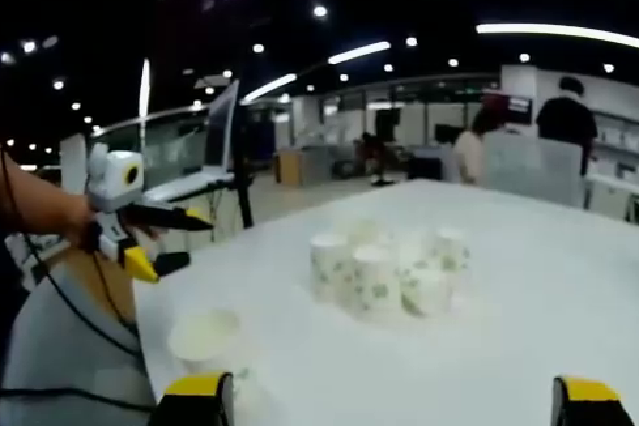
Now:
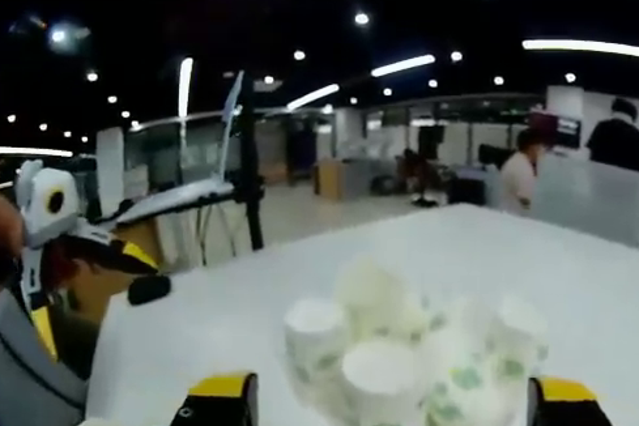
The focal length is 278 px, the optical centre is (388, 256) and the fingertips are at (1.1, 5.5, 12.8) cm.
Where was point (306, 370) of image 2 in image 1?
[325, 273]
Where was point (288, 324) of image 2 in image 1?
[314, 244]
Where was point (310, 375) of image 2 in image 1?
[328, 276]
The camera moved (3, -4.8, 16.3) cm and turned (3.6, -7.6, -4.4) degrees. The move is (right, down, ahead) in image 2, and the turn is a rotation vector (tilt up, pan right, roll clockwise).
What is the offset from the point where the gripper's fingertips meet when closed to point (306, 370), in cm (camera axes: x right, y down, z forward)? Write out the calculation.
In image 1: (325, 273)
Lens distortion: too large to triangulate
Depth by eye ≈ 19.9 cm
Right of the camera ≈ -6.5 cm
Down from the camera ≈ 9.0 cm
Offset = (right, down, depth) - fingertips = (-6.5, 9.0, 19.9) - (1.1, 5.5, 12.8) = (-7.6, 3.5, 7.1) cm
Between the fingers? no
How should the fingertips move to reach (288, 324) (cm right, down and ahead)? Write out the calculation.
In image 1: (314, 244)
Lens distortion: small
Without the rotation = (314, 244) rotated by (-3.6, 7.6, 4.4) degrees = (353, 257)
Shift in y = 257 - 324 = -67 px
Pixels from centre = 257 - 256 = 1 px
Depth = (focal length × move down - pixels from centre × move ahead) / shift = (278 × (-4.8) - 1 × 16.3) / (-67) = (-1334.4 - 16.3) / (-67) = -1350.7 / (-67) = 20.2 cm
Right of the camera ≈ -7.8 cm
Down from the camera ≈ 5.3 cm
Offset = (right, down, depth) - fingertips = (-7.8, 5.3, 20.2) - (1.1, 5.5, 12.8) = (-8.9, -0.2, 7.4) cm
Between the fingers? no
